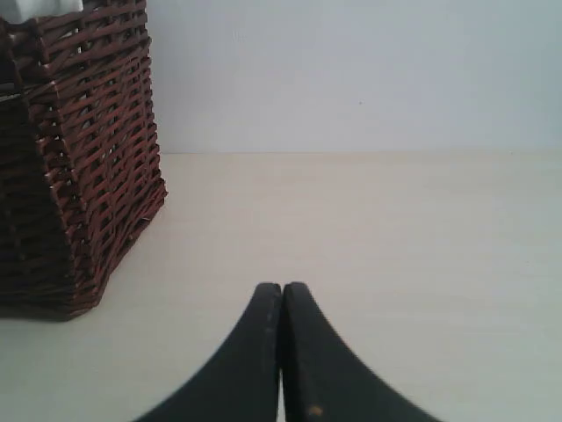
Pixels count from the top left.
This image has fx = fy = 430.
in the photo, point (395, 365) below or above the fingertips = Below.
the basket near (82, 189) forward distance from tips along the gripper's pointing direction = 9 inches.
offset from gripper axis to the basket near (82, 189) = Left 6 inches / down 2 inches.
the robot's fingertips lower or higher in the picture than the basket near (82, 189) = Lower.
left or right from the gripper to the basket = Left.
